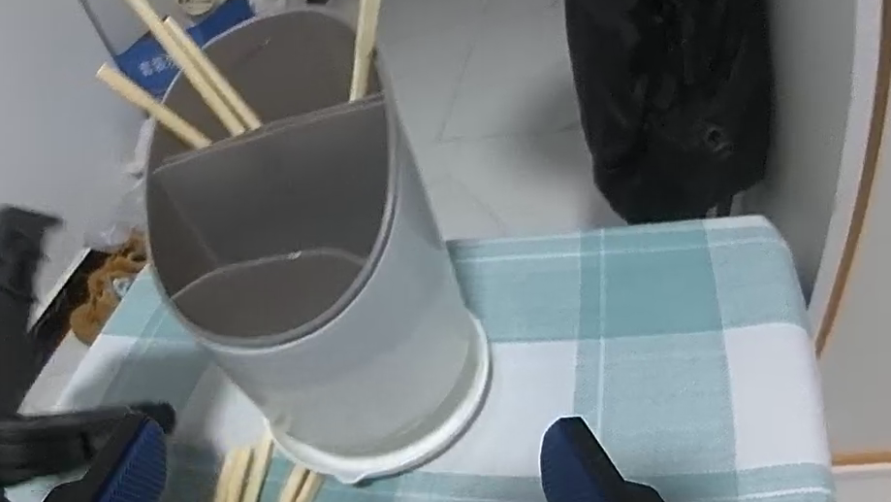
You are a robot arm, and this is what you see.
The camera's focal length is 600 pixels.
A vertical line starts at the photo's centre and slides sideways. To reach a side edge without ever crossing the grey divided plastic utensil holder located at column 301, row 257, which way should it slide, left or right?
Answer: right
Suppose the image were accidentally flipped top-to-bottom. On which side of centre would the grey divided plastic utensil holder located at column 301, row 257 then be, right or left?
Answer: left
